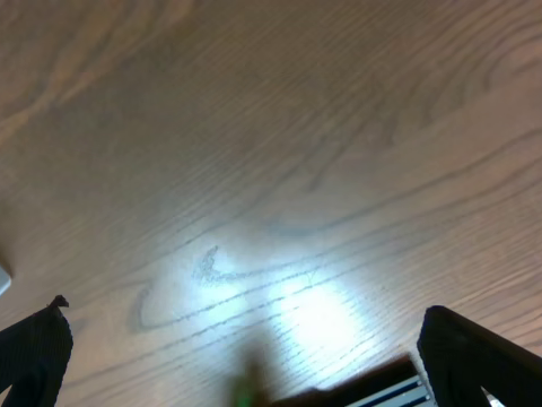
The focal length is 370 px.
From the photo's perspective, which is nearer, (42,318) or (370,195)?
(42,318)

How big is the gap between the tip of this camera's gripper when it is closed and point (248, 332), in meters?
0.293

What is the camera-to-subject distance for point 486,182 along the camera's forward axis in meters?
0.336

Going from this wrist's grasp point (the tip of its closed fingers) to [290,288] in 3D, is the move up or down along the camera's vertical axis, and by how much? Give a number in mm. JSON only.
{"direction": "down", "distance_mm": 48}

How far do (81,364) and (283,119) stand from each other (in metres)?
0.331

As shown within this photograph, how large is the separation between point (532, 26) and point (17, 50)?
16.45 inches

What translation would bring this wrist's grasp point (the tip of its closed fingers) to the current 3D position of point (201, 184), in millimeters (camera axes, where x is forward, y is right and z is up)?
(233, -55, 51)

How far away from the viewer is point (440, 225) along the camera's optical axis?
346 mm

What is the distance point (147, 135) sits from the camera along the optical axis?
31.3 cm

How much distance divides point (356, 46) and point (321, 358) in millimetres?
298

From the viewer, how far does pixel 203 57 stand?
0.298 metres

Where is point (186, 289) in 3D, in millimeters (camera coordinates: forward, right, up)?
(356, -83, -85)

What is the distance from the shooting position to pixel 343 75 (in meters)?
0.306

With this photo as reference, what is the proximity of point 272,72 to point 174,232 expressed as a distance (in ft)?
0.548

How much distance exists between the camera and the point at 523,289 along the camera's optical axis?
36.7cm

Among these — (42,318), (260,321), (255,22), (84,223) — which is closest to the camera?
(42,318)

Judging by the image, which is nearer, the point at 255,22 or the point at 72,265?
the point at 255,22

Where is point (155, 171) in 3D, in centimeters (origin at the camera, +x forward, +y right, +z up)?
(32.2, -10.4, 2.9)

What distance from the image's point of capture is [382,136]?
0.321 meters

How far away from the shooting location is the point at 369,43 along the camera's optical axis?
0.300 metres

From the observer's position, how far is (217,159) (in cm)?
32.2

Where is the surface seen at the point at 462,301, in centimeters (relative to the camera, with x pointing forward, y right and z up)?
(36.8, 18.4, -9.4)

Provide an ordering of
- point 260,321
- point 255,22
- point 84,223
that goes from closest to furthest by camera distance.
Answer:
point 255,22, point 84,223, point 260,321

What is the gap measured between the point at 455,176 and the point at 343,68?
0.450 feet

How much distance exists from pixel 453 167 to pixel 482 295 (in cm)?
13.3

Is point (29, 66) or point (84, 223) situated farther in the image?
point (84, 223)

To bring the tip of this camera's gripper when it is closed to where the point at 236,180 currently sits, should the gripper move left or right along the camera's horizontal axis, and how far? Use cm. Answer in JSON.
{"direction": "left", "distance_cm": 2.3}
